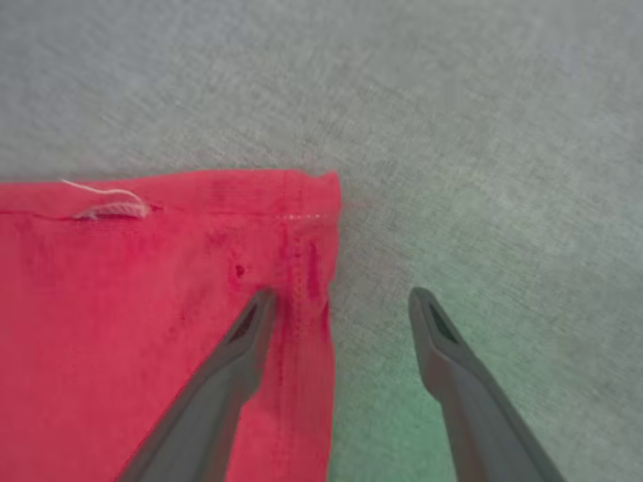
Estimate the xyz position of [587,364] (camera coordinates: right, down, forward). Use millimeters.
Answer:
(109, 51, 129)

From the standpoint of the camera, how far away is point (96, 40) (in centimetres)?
13.1

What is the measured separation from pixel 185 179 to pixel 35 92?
2.88 inches

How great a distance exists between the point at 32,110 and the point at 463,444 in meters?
0.18

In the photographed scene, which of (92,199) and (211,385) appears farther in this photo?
(92,199)

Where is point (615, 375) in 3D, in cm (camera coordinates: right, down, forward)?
(12.2, 5.6, 12.9)

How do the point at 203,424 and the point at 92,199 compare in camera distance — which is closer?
the point at 203,424

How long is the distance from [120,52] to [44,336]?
0.367 feet

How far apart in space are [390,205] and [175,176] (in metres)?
0.08

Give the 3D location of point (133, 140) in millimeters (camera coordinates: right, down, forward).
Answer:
(-73, -39, 129)

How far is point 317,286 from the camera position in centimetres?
12.0

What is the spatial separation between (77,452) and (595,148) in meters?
0.23

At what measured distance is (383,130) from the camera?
130 mm

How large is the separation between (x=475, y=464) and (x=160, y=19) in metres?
0.18

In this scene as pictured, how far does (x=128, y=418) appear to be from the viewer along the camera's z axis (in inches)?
4.62

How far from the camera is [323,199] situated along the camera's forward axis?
4.85 inches

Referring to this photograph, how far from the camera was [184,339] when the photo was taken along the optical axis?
0.12 meters

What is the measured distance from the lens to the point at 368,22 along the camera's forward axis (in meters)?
0.13

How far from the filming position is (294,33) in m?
0.13

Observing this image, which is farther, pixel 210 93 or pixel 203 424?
pixel 210 93

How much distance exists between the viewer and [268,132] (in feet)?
0.42
